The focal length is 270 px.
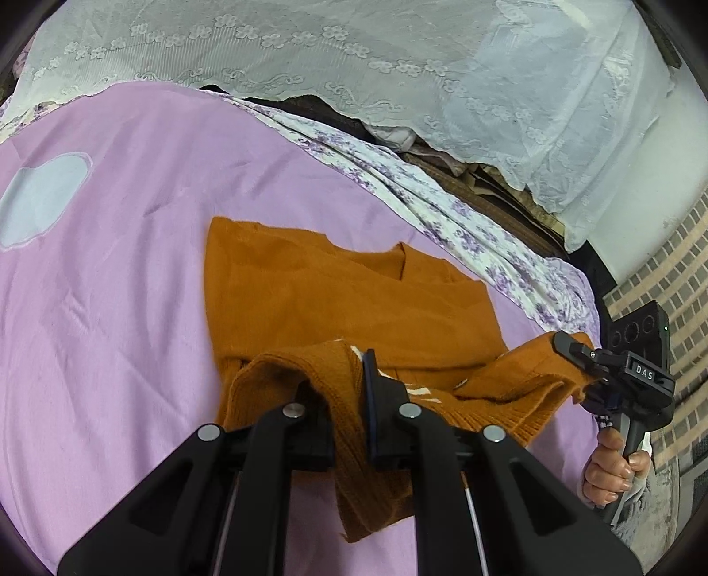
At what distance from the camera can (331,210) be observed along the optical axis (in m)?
0.34

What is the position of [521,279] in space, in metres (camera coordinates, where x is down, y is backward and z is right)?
(-0.023, -0.460, 0.336)

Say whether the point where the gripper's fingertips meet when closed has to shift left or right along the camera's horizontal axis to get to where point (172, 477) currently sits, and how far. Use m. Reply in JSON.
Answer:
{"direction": "left", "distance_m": 0.047}

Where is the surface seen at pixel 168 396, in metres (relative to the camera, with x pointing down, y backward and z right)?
(0.067, -0.136, -0.116)

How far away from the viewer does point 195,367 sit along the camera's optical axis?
0.16 metres

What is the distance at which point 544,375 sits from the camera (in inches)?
6.03

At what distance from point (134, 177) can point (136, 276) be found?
0.14 metres

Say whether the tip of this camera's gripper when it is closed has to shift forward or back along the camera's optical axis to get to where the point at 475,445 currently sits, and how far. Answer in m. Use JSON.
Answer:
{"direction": "back", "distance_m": 0.063}

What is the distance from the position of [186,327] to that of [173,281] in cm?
4.0

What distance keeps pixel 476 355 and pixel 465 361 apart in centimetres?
2.3

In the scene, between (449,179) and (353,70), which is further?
(449,179)

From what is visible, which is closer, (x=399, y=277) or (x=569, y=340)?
(x=569, y=340)

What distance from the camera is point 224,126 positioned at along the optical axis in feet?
1.08

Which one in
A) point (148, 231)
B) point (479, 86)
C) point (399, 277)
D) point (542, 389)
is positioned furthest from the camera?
point (479, 86)

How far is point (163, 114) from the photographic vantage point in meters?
0.29

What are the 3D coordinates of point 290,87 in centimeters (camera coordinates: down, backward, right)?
(-44.0, -45.9, -13.0)

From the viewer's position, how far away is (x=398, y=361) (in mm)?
227

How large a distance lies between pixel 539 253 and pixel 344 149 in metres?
0.71

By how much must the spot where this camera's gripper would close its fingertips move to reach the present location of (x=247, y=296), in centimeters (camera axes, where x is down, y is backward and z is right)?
(-3.1, -7.1, -8.0)

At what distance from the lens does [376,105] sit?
49.7 cm

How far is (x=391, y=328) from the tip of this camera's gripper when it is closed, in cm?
12.0

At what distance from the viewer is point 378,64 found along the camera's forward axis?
423 mm

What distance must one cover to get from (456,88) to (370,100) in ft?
0.64

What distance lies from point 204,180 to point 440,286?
0.31 meters

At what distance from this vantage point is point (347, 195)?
37.0 centimetres

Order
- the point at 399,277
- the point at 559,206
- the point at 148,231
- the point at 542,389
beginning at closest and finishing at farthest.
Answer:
the point at 542,389, the point at 148,231, the point at 399,277, the point at 559,206

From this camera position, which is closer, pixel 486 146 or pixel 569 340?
pixel 569 340
